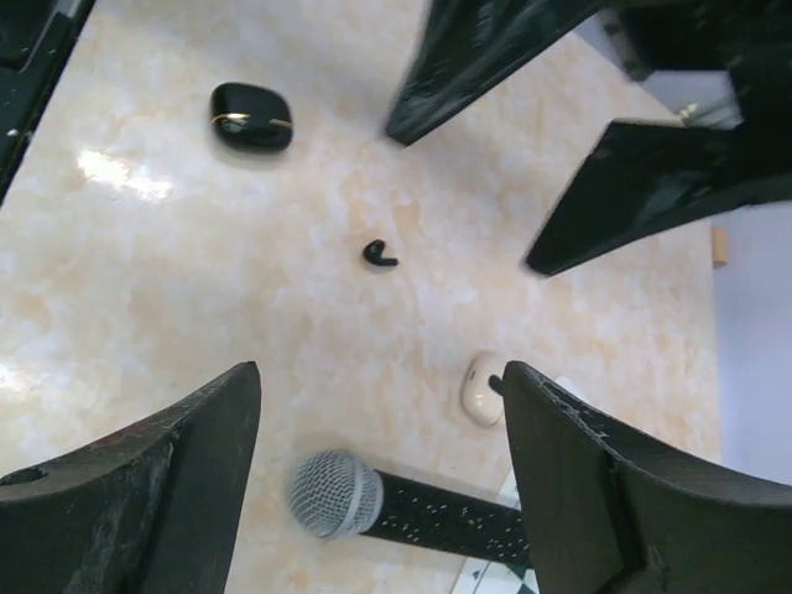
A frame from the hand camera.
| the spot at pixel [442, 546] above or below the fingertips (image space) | below |
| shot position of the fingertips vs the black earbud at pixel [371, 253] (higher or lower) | lower |
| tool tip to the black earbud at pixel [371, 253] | 24.3 centimeters |
